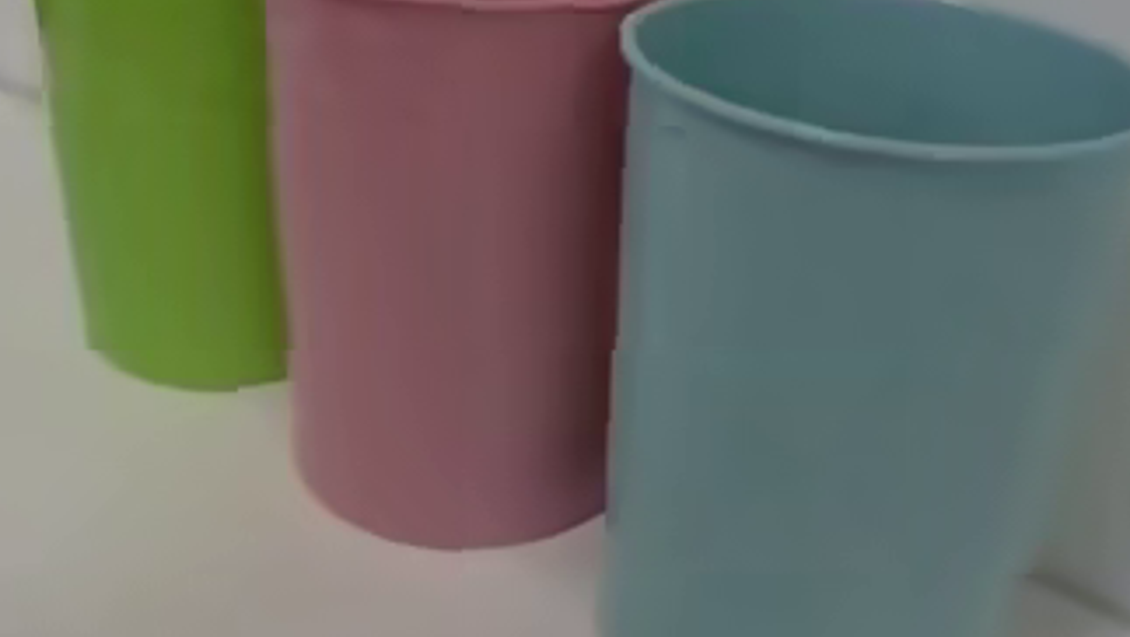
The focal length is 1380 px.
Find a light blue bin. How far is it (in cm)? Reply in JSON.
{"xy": [858, 306], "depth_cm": 37.5}
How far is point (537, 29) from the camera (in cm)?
44.3
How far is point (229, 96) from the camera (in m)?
0.568
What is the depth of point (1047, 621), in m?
0.533
